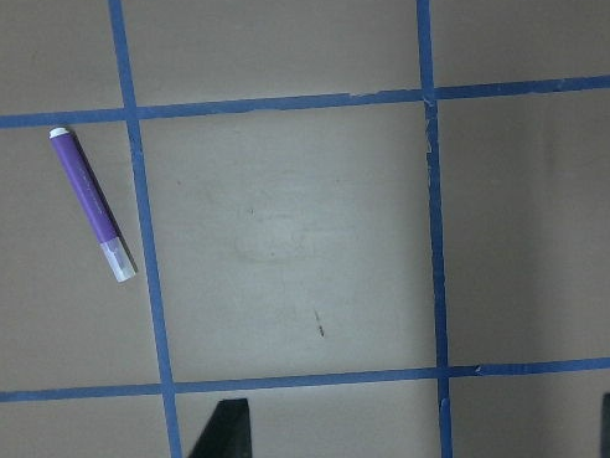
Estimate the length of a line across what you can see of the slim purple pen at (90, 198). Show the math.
True size ~ 13.4 cm
Edges: (57, 128), (128, 279)
Size in the image = sqrt((128 - 57)**2 + (279 - 128)**2) = 167 px
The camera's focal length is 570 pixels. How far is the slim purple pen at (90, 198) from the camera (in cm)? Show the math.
Depth = focal length * true size / size in the image = 570 * 13.4 / 167 = 45.7 cm
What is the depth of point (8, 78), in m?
0.461
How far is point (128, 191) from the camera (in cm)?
47.6
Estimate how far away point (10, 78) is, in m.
0.461
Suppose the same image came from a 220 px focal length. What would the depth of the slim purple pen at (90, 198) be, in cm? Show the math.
Depth = focal length * true size / size in the image = 220 * 13.4 / 167 = 17.7 cm
